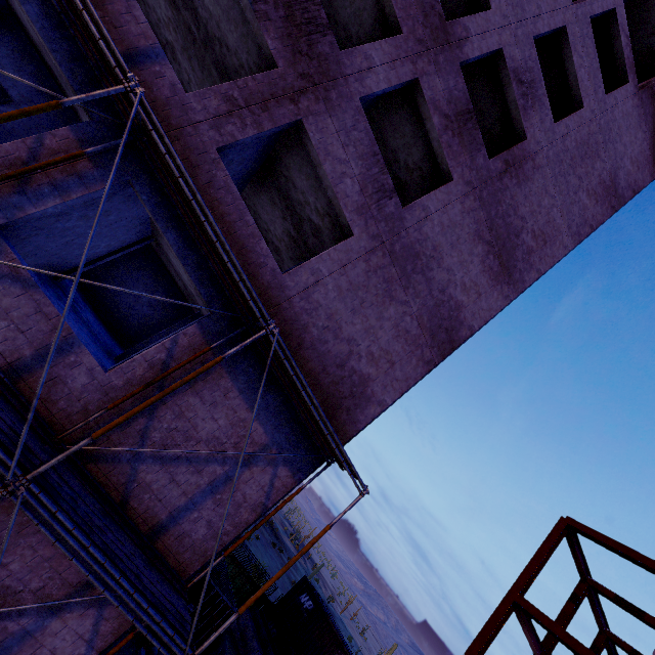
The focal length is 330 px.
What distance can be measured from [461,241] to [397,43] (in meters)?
5.54

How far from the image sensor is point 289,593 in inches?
864

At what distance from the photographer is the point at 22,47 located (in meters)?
11.3

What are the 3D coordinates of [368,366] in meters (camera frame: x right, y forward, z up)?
(1.11, 8.77, -1.06)

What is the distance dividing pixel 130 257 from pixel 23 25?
8.57 meters

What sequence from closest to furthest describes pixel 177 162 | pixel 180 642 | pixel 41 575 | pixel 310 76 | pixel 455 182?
1. pixel 177 162
2. pixel 180 642
3. pixel 41 575
4. pixel 310 76
5. pixel 455 182

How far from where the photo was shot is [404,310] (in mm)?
9234

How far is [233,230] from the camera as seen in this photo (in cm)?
702

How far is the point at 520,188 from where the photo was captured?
1125 centimetres

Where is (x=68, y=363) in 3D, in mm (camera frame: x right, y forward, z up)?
(-4626, 5840, -648)

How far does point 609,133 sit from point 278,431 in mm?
17716

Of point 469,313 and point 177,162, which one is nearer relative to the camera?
point 177,162

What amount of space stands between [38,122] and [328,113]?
11.1m

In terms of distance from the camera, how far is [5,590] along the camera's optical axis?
561 cm

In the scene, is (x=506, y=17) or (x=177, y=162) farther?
(x=506, y=17)

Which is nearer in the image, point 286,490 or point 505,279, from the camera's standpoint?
point 286,490

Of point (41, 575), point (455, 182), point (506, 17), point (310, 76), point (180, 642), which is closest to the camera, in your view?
point (180, 642)

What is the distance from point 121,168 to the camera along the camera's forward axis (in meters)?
6.05

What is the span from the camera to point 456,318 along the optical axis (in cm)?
1018

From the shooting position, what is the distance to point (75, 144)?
573cm

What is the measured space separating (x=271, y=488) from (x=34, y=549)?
170 inches

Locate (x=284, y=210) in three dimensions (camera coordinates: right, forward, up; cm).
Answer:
(-157, 1179, 422)

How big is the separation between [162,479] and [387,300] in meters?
6.68
